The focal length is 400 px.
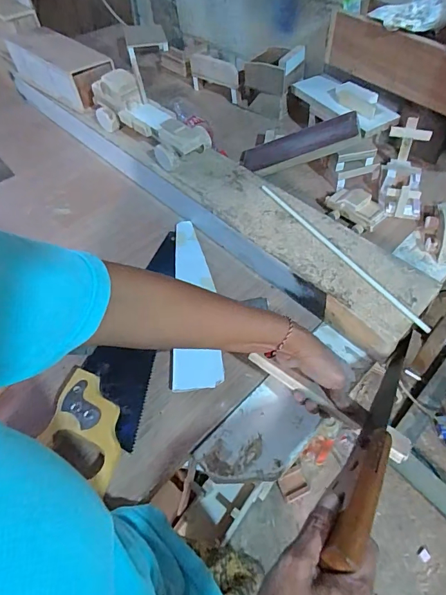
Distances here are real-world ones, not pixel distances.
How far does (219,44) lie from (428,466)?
4.859ft

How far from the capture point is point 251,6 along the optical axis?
1.08m

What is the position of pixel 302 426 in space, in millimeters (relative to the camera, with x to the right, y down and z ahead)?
(97, 149, 479)

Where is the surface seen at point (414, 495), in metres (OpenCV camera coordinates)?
(0.531, 0.538, 1.101)

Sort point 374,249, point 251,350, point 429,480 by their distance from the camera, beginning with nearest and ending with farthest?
1. point 251,350
2. point 374,249
3. point 429,480

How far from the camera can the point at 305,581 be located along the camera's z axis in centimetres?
26.0

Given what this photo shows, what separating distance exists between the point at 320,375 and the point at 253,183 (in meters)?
0.36

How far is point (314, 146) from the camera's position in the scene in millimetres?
688

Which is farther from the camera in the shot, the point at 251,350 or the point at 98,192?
the point at 98,192

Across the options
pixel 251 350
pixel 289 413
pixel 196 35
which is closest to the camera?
pixel 251 350

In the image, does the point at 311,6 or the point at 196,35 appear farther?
the point at 196,35

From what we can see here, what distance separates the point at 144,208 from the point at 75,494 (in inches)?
22.80

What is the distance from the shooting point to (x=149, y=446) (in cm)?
48.7

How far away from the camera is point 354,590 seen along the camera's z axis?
25.5 centimetres

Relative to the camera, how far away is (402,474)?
3.668ft

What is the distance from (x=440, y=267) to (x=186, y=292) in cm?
45.7

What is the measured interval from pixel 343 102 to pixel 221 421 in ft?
2.18

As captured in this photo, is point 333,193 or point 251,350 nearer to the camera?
point 251,350

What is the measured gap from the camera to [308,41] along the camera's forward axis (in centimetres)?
101.6

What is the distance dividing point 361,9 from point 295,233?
550 mm

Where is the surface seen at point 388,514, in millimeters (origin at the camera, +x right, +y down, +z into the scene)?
(450, 576, 1087)

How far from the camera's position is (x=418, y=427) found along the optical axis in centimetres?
116.6

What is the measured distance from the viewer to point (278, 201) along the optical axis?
613 mm
